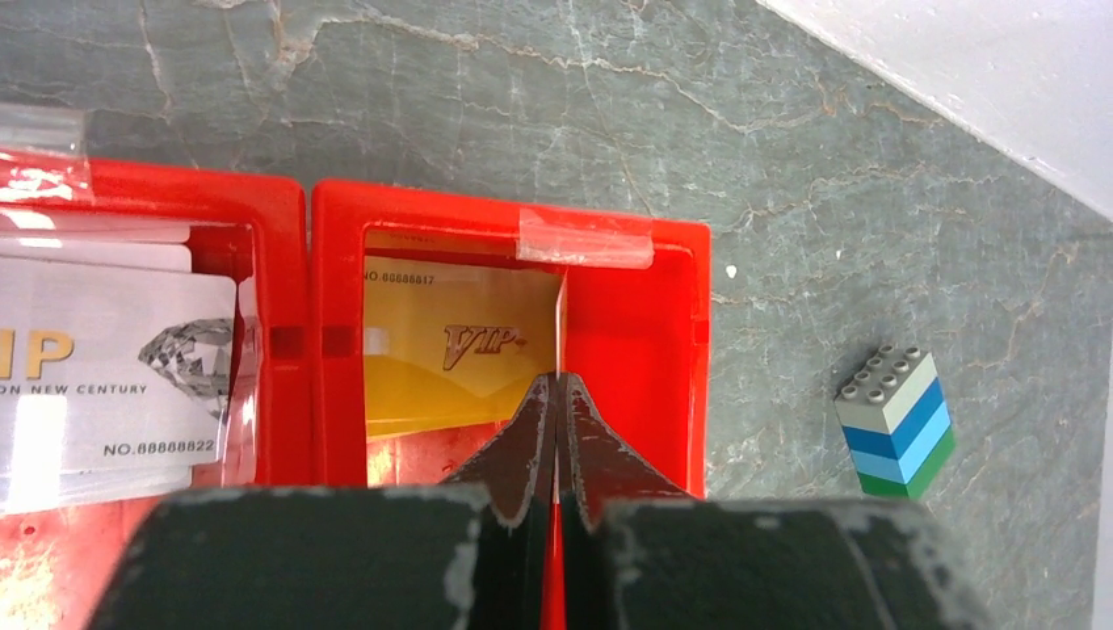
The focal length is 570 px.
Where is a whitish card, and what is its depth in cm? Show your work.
Position in the image: (113, 334)
Endpoints: (117, 268), (117, 467)
Size in pixels = 467 − 268 = 199 px
Real size ≈ 5.3 cm
Distance from the camera = focal length × real size / size in pixels = 570 × 5.3 / 199 = 15.2 cm
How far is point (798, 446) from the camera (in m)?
0.338
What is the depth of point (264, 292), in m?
0.117
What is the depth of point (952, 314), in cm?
43.6
